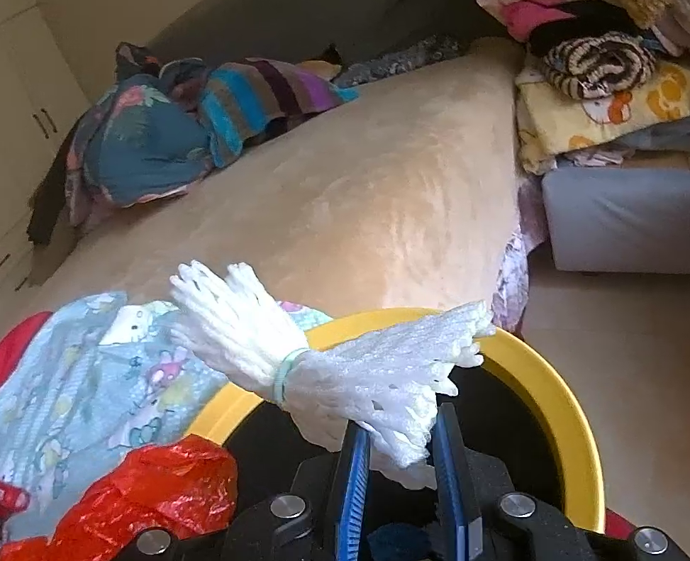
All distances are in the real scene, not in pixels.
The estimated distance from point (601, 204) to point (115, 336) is 31.5 inches.
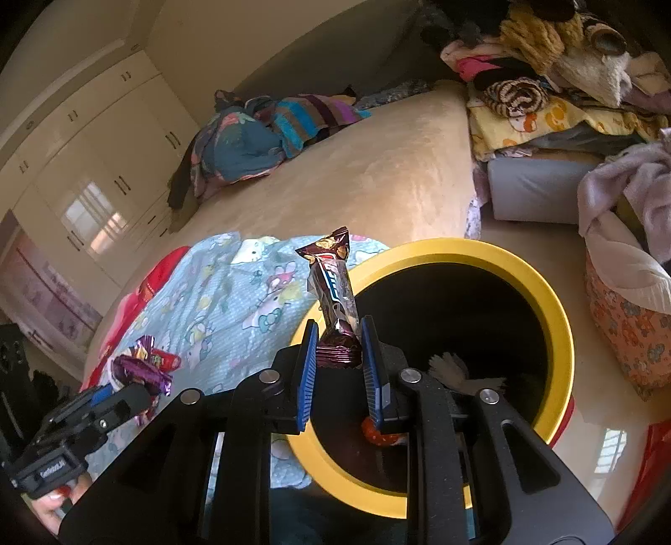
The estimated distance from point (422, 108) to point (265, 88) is 54.8 inches.
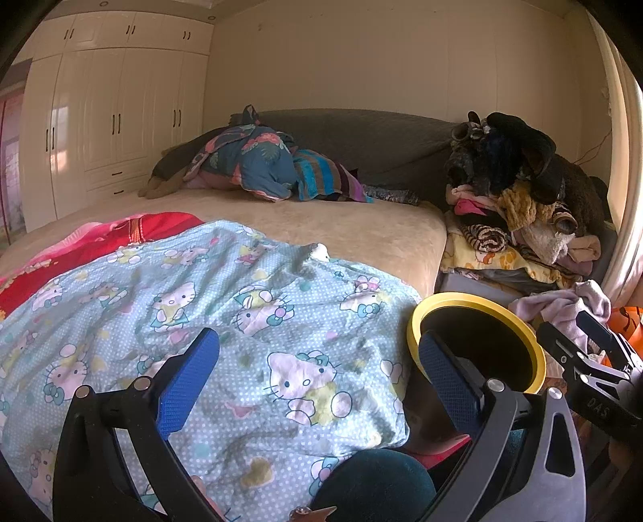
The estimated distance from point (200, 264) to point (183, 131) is 111.9 inches.
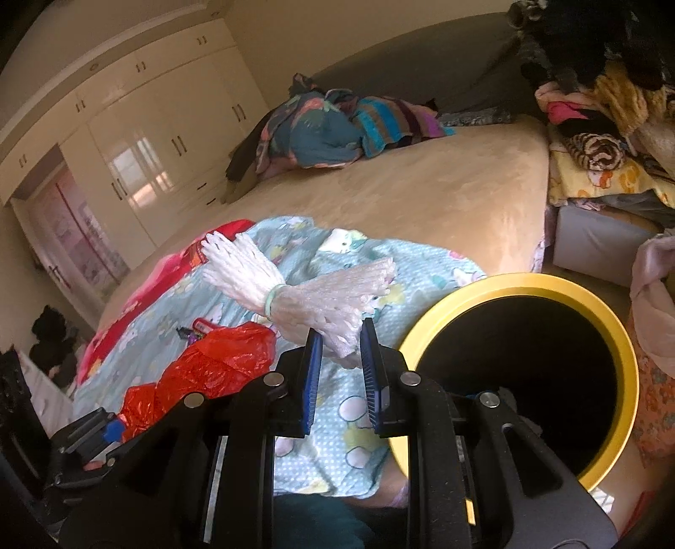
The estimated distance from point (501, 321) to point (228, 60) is 139.6 inches.
